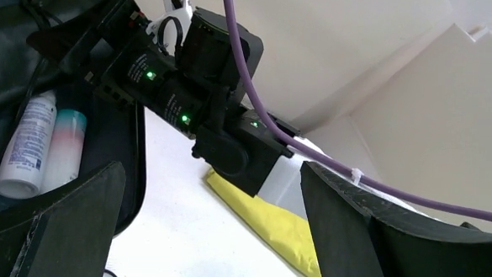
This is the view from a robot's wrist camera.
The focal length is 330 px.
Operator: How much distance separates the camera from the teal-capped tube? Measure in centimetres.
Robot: 40.7 centimetres
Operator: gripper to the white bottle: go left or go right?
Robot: Left
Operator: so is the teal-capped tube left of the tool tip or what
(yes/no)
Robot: Yes
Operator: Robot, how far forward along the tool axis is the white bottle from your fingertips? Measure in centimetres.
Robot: 13.8 centimetres
